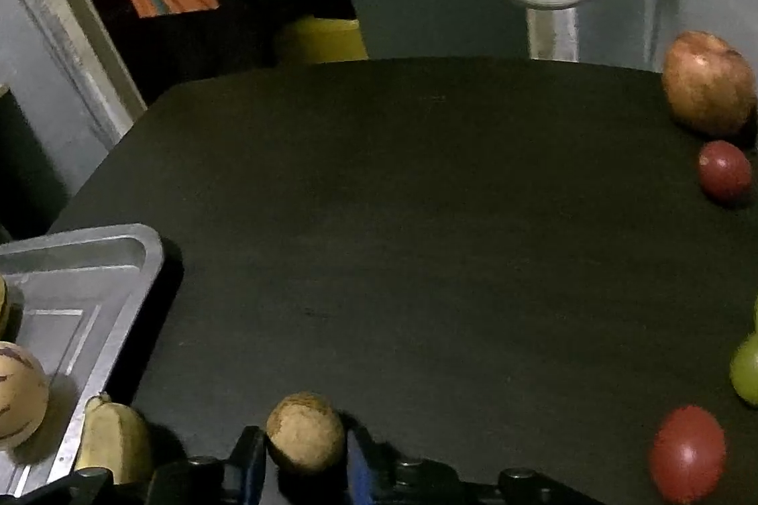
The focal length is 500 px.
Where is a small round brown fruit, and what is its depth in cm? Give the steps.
Location: (305, 432)
Endpoints: (288, 396), (324, 469)
Apparent size = √((324 − 288)² + (469 − 396)²) = 81 px
Physical size ≈ 2.5 cm
Depth = focal length × physical size / apparent size = 500 × 2.5 / 81 = 15.4 cm
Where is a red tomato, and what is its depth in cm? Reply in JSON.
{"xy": [687, 454], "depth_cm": 11.5}
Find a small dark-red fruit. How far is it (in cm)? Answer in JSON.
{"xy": [724, 171], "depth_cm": 17.3}
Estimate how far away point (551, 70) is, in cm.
28.9
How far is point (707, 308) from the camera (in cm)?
16.2
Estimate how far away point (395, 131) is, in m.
0.287
